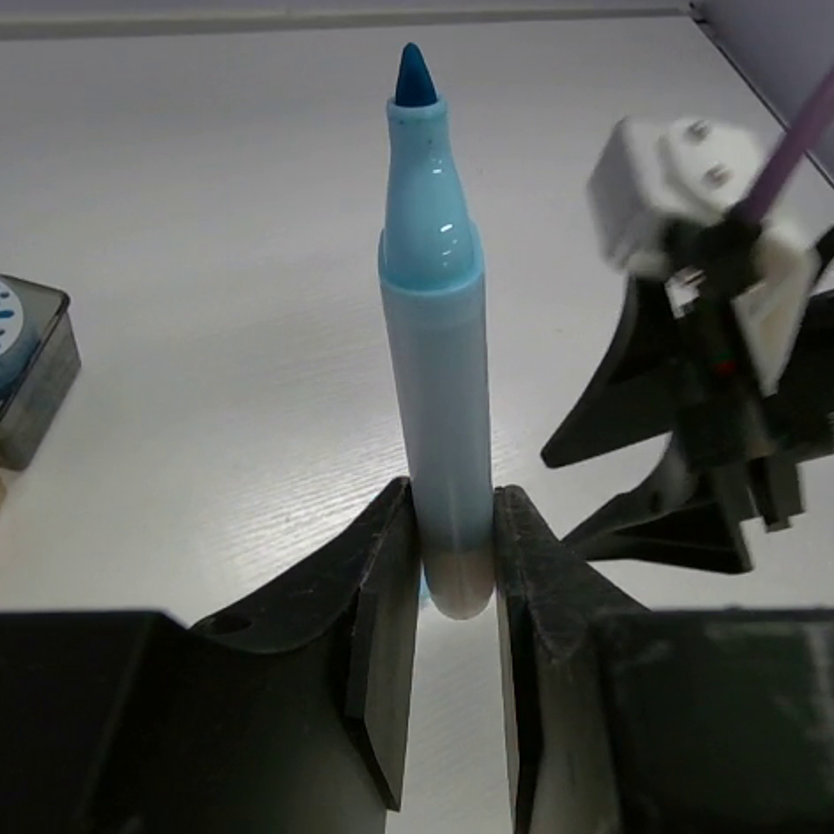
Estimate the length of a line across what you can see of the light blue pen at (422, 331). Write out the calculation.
Actual size: about 1.3 cm
Edge pixels: (389, 333), (484, 328)
Size in pixels = sqrt((484 - 389)^2 + (333 - 328)^2) = 95 px
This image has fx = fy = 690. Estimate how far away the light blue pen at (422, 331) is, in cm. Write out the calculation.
Distance from the camera = focal length * actual size / size in pixels = 690 * 1.3 / 95 = 9.4 cm
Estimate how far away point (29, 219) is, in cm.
42.9
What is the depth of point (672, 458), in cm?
23.3
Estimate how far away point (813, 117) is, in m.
0.160
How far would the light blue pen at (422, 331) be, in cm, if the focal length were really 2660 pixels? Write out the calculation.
Distance from the camera = focal length * actual size / size in pixels = 2660 * 1.3 / 95 = 36.4 cm
